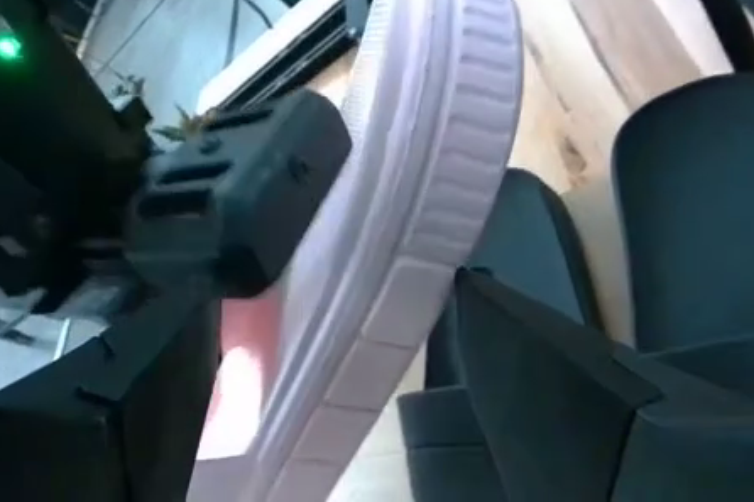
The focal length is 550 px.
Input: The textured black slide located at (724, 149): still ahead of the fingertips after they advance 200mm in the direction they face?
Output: no
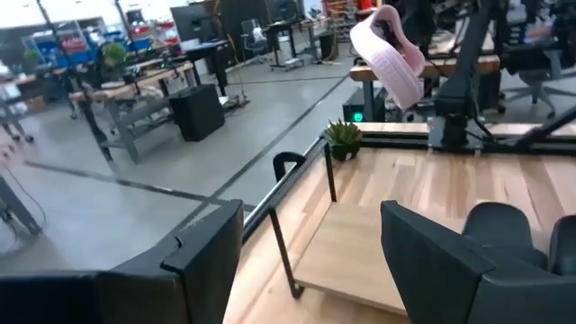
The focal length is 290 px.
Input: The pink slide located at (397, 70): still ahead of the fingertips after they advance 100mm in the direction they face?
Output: yes
